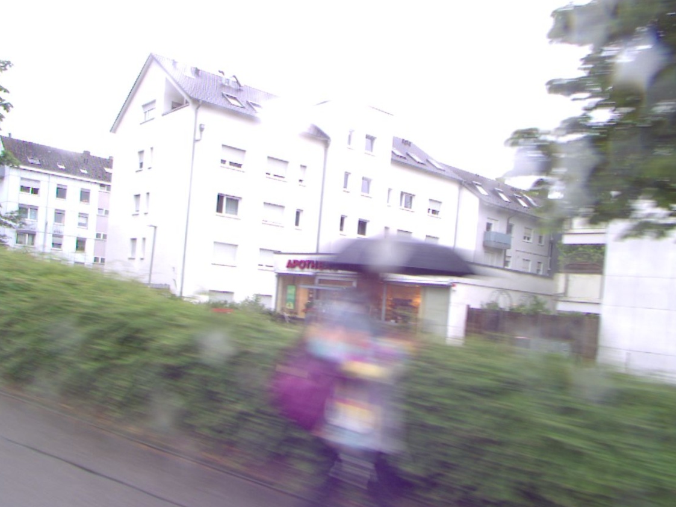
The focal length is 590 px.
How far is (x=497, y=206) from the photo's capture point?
50764 mm

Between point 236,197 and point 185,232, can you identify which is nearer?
point 185,232

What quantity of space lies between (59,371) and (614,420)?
4.76 meters

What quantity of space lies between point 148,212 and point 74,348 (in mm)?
34645

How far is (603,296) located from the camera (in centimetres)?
2372

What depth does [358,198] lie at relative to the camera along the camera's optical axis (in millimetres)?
41820

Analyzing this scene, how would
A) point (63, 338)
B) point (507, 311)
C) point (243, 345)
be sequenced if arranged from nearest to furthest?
1. point (243, 345)
2. point (63, 338)
3. point (507, 311)

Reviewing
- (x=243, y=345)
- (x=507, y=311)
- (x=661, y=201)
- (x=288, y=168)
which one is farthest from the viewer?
(x=288, y=168)

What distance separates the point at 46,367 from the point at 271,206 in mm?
33672

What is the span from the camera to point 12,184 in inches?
2519

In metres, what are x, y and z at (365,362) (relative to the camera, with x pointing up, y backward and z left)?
(-0.47, -2.64, -0.12)

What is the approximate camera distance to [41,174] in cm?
6591

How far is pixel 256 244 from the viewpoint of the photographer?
37930mm

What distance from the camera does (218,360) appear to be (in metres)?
4.64

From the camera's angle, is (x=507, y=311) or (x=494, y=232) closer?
(x=507, y=311)

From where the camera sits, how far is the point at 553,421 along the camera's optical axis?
3.48 meters

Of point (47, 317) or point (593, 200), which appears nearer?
point (47, 317)

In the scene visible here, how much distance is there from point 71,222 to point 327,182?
4008cm

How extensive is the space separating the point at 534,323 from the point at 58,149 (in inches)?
2580

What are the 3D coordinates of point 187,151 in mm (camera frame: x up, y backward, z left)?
(5692, -34974, 8808)

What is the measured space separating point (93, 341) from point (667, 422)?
179 inches

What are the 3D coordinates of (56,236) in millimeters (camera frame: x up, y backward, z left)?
(1773, -66933, 32024)

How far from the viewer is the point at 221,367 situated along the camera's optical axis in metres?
4.64
